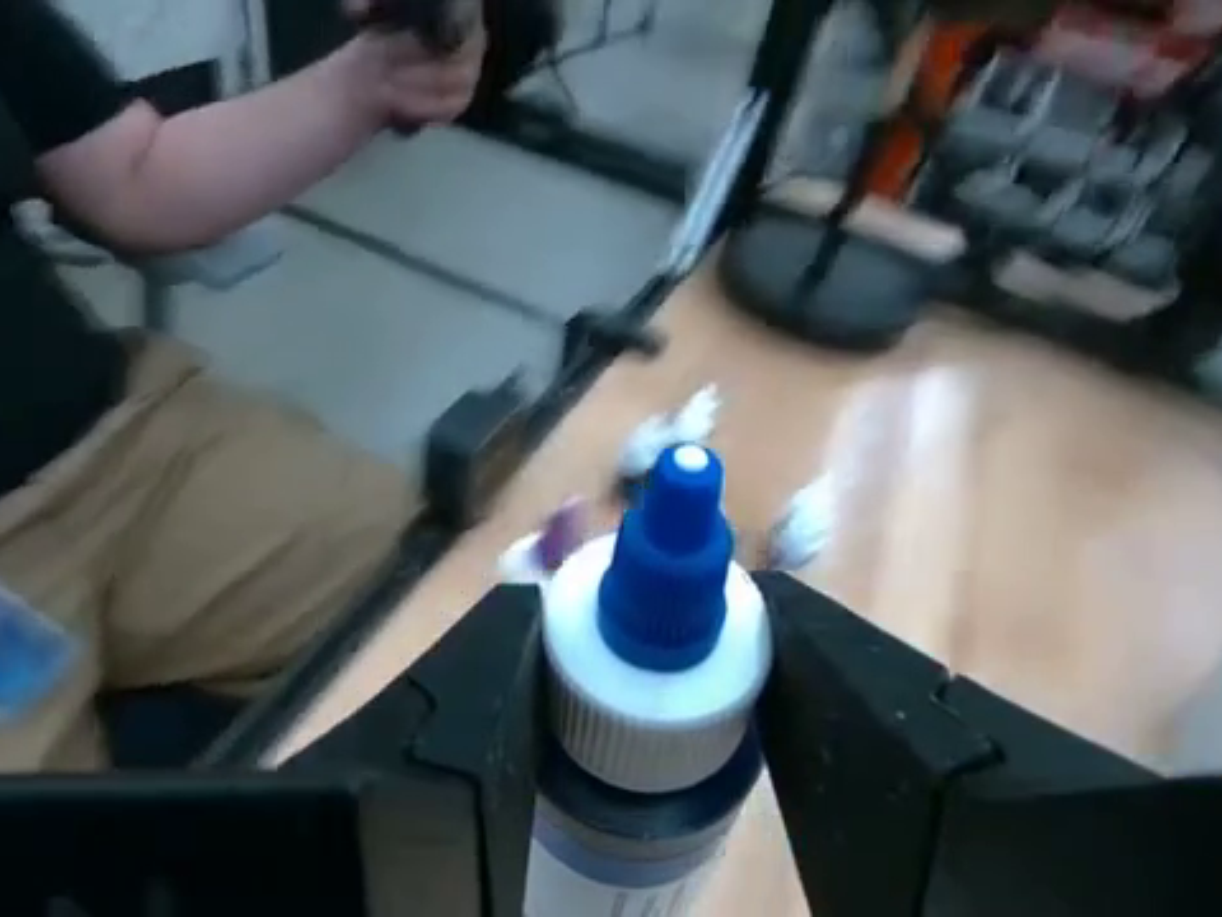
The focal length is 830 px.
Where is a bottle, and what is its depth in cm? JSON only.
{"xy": [655, 632], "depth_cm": 8.7}
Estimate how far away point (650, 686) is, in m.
0.088
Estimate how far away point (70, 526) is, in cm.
61.0
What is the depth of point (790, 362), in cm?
55.9
